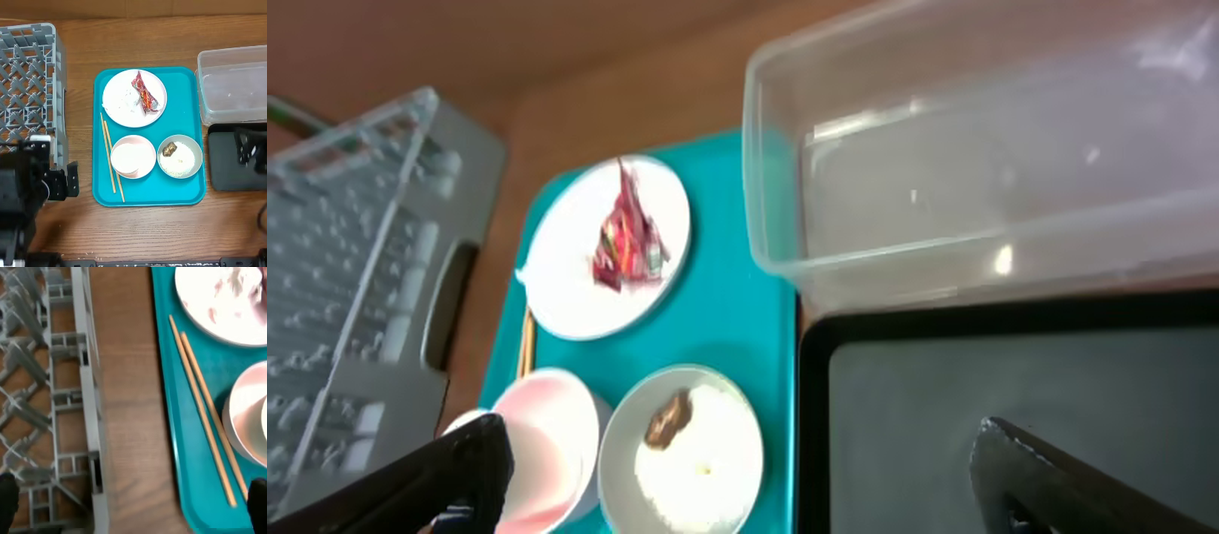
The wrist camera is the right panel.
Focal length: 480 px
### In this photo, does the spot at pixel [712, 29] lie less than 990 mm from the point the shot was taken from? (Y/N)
Y.

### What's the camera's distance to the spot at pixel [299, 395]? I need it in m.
About 0.544 m.

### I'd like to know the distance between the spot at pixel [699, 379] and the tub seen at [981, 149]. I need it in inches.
About 10.7 in.

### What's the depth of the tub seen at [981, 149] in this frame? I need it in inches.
About 14.3 in.

